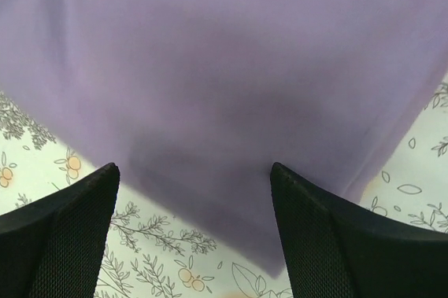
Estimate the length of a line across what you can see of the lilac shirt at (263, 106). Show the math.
Real span ≈ 24.3 cm
Edge pixels: (20, 106), (423, 106)
Span in pixels = 423 − 20 = 403 px
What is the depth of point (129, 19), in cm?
17.7
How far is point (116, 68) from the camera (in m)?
0.185
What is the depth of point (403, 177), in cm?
15.8
